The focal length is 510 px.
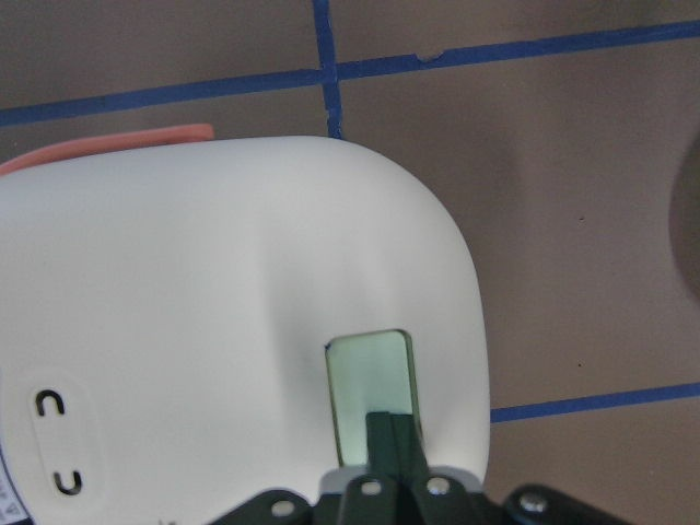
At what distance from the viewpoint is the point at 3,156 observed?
31.5 cm

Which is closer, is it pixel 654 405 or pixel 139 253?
pixel 139 253

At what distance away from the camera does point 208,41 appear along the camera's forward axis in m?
0.306

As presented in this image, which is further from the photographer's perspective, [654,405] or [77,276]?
[654,405]

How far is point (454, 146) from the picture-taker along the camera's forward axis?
31.9 centimetres

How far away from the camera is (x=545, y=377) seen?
0.347 metres

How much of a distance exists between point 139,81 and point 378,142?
0.152m

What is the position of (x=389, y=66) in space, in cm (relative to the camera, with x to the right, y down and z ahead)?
(2.0, -11.9, 31.1)

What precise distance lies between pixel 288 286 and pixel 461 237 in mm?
61

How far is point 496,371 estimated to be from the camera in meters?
0.346

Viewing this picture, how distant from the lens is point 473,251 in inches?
13.03

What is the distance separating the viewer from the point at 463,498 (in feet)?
0.355

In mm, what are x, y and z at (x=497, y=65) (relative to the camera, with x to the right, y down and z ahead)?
(87, -120, 312)

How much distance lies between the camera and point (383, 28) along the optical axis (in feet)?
1.007

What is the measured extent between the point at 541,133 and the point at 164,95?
0.236m

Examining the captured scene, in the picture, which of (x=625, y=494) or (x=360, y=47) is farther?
(x=625, y=494)

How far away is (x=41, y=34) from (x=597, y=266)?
0.379 meters

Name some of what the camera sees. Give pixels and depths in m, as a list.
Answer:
- button (370, 376): 0.149 m
